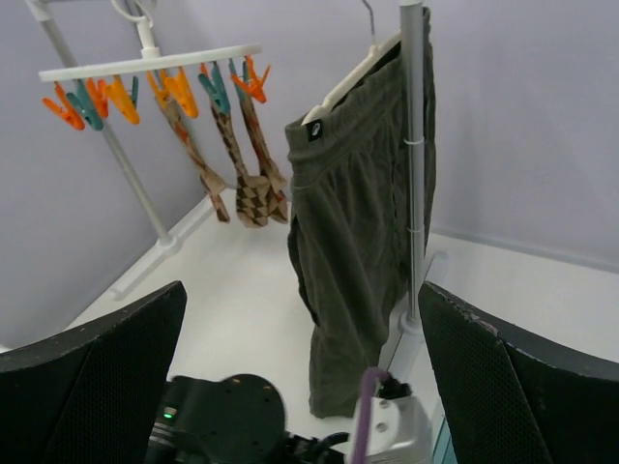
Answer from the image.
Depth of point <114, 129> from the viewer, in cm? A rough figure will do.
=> 91
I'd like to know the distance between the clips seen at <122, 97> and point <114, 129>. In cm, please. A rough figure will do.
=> 48
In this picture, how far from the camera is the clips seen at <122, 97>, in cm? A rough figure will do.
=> 50
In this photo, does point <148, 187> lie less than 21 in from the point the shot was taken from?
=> no
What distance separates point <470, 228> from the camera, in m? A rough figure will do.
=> 0.84
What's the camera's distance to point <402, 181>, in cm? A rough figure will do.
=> 47
